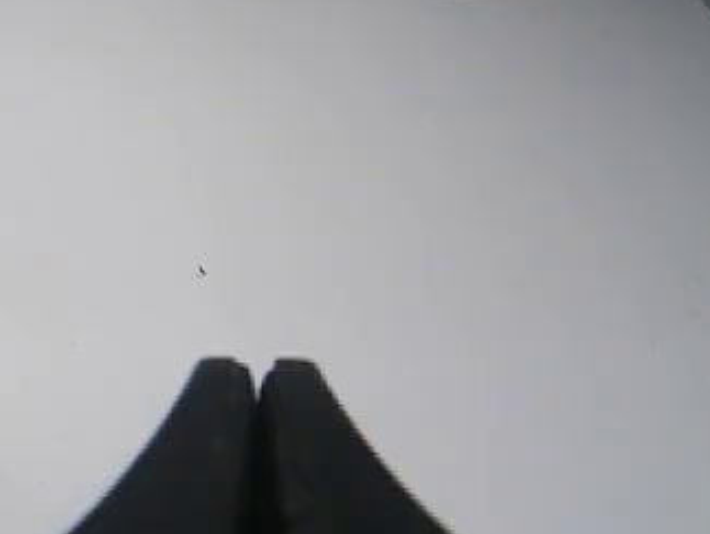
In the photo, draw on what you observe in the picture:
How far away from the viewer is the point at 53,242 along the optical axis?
44.2 centimetres

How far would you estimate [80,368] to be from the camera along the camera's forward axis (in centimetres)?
38.5

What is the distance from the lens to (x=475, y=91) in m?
0.573

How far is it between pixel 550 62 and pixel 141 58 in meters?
0.224

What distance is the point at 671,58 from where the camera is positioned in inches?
24.38

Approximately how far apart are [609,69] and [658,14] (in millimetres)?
89

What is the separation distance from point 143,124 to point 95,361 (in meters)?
0.172

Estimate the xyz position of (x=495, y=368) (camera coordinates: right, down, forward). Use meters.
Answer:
(0.050, 0.036, 0.404)

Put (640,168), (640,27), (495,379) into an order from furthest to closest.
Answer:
(640,27), (640,168), (495,379)

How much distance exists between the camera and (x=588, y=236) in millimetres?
475

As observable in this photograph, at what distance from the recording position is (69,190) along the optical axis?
47.3 cm

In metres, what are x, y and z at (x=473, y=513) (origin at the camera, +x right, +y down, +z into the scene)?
(0.036, 0.076, 0.349)

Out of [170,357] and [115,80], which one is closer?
[170,357]

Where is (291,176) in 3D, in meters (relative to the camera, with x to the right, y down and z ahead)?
(-0.029, -0.041, 0.494)

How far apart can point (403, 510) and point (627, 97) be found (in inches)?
20.51

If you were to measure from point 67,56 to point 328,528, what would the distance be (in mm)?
534

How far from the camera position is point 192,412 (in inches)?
3.99

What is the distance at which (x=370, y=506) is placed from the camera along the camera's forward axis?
86 millimetres

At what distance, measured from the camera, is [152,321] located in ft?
1.336

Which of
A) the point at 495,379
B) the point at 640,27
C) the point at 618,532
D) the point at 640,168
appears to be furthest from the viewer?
the point at 640,27

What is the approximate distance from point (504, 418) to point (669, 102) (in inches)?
10.26

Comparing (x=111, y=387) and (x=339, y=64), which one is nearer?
(x=111, y=387)
